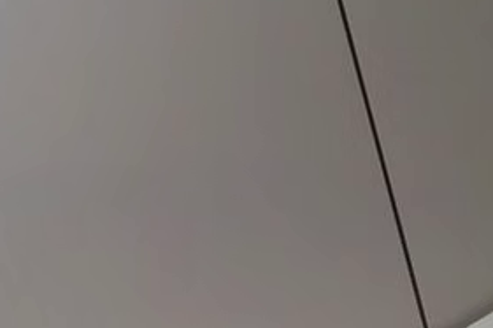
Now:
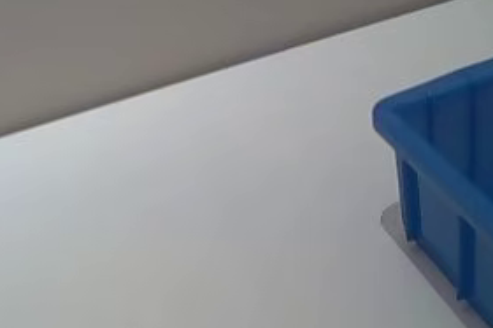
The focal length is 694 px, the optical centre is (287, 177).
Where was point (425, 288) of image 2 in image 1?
out of view
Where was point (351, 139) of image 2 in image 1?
out of view
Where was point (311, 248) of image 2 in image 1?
out of view
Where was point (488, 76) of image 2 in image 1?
out of view
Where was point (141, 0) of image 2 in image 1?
out of view
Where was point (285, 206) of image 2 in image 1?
out of view
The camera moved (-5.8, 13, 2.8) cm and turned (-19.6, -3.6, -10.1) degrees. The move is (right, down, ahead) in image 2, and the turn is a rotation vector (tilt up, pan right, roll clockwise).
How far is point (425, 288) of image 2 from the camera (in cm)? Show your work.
Same point in image 1: out of view, so can't triangulate
Estimated depth ≈ 32.1 cm
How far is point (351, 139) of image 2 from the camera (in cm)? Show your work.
Same point in image 1: out of view, so can't triangulate
Estimated depth ≈ 42.2 cm
